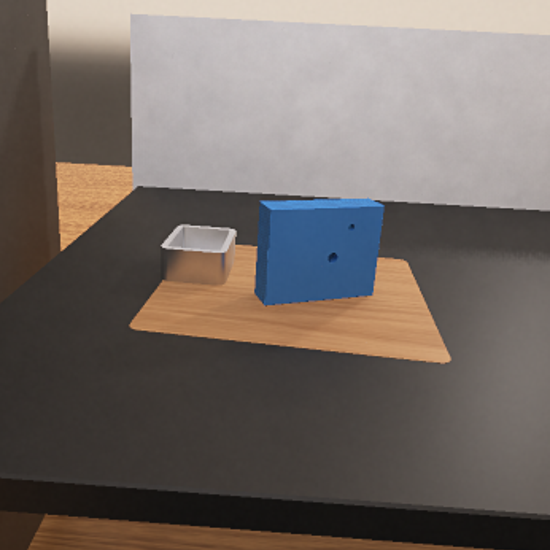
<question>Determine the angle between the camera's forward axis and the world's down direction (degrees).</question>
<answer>68</answer>
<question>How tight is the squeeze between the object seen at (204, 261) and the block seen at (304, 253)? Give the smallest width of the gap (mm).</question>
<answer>42</answer>
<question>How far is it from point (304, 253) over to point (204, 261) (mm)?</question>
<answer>121</answer>
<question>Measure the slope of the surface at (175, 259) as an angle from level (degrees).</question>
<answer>90</answer>
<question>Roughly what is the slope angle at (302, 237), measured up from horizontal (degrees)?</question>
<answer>90</answer>
